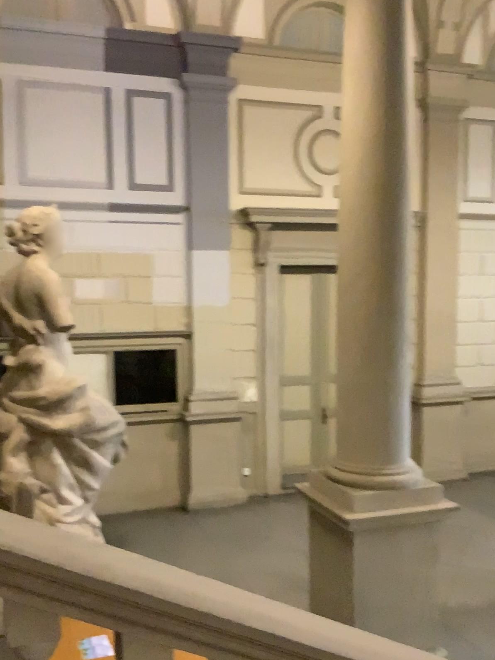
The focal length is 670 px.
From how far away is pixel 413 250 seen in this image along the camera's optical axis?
4807mm

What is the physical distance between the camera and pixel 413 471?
4867 mm

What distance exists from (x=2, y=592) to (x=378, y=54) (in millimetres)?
4280

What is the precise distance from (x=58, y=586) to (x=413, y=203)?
3.96 m

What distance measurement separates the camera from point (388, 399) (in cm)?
476

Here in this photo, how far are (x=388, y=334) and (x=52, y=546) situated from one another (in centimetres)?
354

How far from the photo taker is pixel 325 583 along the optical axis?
487 centimetres

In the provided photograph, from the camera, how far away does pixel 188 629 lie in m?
1.62

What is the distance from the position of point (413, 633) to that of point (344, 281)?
244 centimetres

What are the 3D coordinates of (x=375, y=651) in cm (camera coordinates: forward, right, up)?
(187, 36, -91)

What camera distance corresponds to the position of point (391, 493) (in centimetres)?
468

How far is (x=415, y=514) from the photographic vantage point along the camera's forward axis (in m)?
4.66

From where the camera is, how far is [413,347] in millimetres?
4880

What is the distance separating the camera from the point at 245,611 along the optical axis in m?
1.69

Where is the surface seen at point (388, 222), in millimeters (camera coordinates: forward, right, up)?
(4715, 985, 752)

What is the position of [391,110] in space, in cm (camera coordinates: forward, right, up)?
(470, 100, 152)
